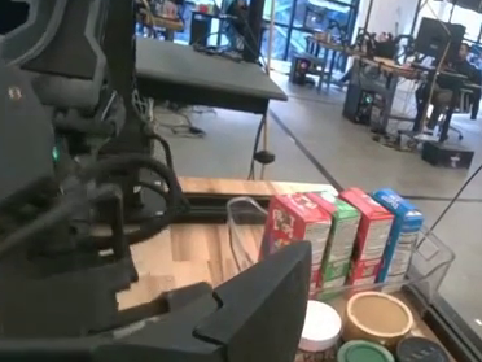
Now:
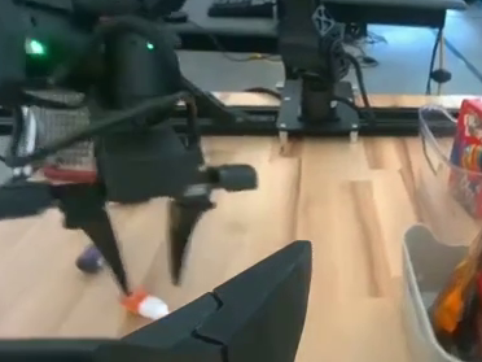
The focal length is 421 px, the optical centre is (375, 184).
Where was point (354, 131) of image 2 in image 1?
[158, 219]
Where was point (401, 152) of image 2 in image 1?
[211, 241]
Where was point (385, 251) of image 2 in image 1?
hidden
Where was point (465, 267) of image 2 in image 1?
out of view
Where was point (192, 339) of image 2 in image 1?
on the gripper
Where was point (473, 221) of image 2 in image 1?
hidden
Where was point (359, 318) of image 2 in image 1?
out of view
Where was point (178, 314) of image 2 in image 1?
on the gripper
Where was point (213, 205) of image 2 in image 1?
out of view
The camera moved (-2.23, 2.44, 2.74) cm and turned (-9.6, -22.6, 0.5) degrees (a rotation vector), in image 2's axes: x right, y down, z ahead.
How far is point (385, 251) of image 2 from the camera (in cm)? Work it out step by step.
Match in image 1: hidden, so can't triangulate
Depth by eye ≈ 44.2 cm
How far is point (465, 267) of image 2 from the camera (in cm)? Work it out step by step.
Match in image 1: out of view, so can't triangulate
Depth by eye ≈ 31.6 cm
